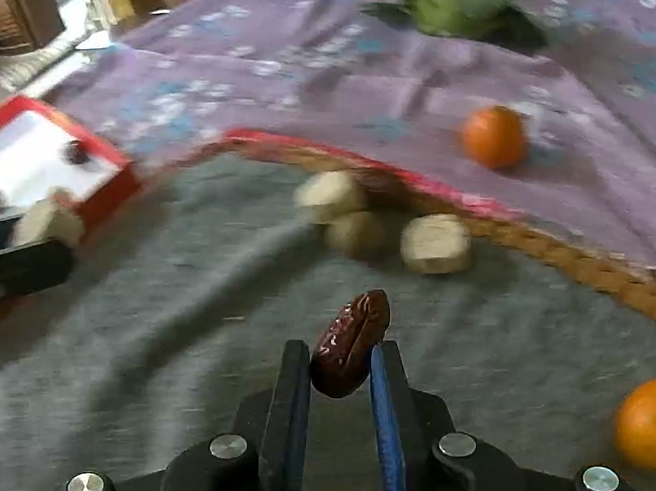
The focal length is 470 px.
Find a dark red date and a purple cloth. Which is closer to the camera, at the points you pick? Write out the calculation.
Dark red date: pixel (341, 354), depth: about 12.3 cm
Purple cloth: pixel (635, 101), depth: about 27.4 cm
Comparison: 12.3 < 27.4
Closer to the camera: dark red date
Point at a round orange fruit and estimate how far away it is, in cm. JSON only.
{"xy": [492, 135], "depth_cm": 22.9}
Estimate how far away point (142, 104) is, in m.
0.36
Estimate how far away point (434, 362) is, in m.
0.17
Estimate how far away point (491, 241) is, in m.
0.20
